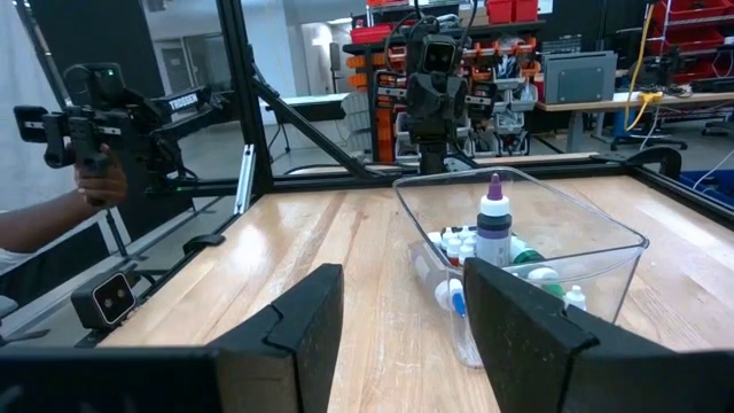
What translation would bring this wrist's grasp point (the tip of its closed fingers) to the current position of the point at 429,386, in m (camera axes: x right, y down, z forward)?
(0.037, 0.121, 0.181)

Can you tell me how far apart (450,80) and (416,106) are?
0.066 metres

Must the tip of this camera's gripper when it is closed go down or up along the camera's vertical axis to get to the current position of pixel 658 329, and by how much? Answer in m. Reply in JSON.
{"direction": "down", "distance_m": 0.088}

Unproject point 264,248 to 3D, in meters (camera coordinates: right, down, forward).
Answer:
(-0.153, 0.060, 0.548)

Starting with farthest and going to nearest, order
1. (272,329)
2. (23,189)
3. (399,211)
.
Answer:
(23,189)
(399,211)
(272,329)

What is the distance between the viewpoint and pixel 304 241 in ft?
1.828

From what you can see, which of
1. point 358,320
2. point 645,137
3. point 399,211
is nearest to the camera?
point 358,320

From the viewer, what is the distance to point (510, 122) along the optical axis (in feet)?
7.271

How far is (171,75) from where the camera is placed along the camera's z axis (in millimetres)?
3494

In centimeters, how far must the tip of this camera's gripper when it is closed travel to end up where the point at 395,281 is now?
33.3

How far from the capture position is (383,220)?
0.606m

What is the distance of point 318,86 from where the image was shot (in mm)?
3841

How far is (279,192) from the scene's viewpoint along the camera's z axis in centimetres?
79.2

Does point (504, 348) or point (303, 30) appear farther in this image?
point (303, 30)

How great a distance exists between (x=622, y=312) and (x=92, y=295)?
1.698 feet

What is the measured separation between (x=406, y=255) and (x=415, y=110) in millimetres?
209

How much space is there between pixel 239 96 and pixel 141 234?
235.7cm

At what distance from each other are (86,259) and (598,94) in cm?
311.4

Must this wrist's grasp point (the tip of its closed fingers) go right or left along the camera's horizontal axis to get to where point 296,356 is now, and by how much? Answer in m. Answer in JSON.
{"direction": "left", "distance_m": 0.022}

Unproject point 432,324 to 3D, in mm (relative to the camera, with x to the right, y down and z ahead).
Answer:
(62, 112, 359)

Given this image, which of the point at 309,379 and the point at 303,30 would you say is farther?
the point at 303,30

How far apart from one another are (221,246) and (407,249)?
286mm

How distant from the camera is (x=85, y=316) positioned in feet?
1.226

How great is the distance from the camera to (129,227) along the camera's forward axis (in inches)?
97.58

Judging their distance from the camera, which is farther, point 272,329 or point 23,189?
point 23,189

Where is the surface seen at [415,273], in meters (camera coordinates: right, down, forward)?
(0.057, 0.079, 0.448)

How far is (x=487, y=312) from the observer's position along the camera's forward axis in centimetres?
8.8
